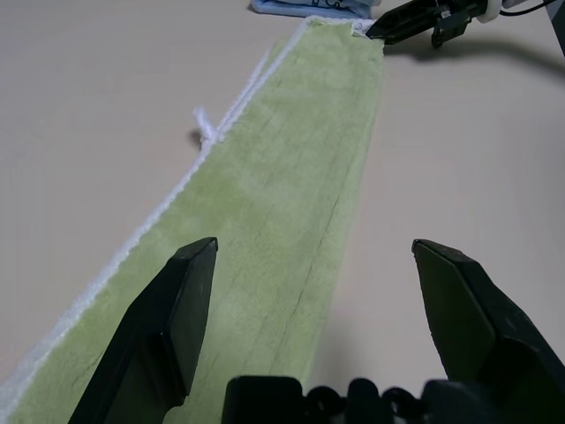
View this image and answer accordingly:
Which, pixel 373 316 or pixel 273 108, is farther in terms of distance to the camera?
pixel 273 108

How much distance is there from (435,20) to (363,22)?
0.105m

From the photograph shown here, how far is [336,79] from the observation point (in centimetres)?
36.0

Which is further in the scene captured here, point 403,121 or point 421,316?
point 403,121

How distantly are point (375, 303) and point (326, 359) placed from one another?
47mm

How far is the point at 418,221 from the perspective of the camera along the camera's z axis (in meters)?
0.252

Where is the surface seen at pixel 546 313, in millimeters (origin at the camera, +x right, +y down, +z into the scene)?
(161, 60, 210)

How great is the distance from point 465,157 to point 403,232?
0.364 ft

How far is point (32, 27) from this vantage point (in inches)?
17.13

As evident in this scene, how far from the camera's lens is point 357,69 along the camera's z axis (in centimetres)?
37.7

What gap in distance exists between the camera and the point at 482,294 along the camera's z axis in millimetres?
83

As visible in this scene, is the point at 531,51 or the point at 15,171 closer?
the point at 15,171

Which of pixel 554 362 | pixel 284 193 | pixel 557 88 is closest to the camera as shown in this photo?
pixel 554 362

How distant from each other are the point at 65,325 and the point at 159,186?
11.4cm

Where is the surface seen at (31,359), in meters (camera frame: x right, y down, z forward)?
(-0.130, 0.075, 0.178)

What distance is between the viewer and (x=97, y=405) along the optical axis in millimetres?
61

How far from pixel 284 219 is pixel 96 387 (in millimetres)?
179

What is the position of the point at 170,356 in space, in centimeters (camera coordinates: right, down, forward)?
(-2.6, 3.2, 7.9)

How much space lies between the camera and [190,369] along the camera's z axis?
91mm

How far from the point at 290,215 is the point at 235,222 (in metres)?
0.038

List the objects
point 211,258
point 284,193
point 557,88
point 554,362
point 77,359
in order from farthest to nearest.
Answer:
point 557,88 > point 284,193 > point 77,359 > point 211,258 > point 554,362

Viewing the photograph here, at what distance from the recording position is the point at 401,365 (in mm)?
187

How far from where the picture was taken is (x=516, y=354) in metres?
0.070
